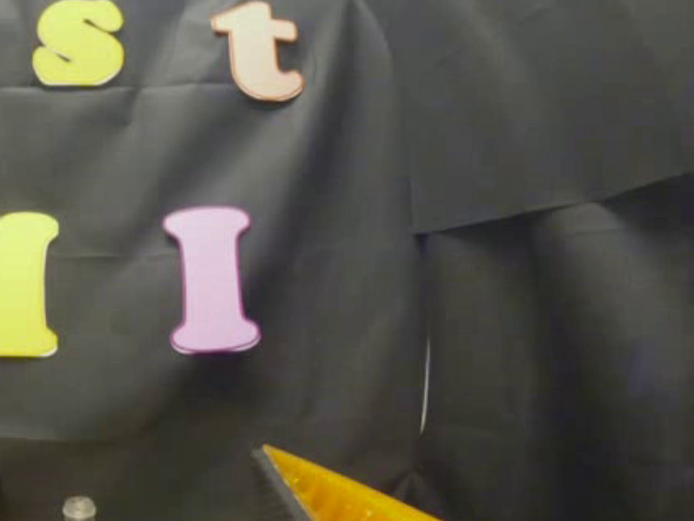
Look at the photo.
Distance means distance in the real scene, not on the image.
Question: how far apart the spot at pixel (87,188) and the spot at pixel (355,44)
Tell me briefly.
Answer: Just about 727 mm.

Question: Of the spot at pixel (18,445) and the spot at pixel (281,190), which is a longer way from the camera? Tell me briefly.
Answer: I think the spot at pixel (281,190).

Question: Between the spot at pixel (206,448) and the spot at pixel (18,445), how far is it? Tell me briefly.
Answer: Looks like 346 mm.

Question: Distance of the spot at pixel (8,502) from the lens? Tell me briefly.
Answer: 722 mm.

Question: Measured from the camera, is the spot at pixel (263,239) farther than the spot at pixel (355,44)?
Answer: nope

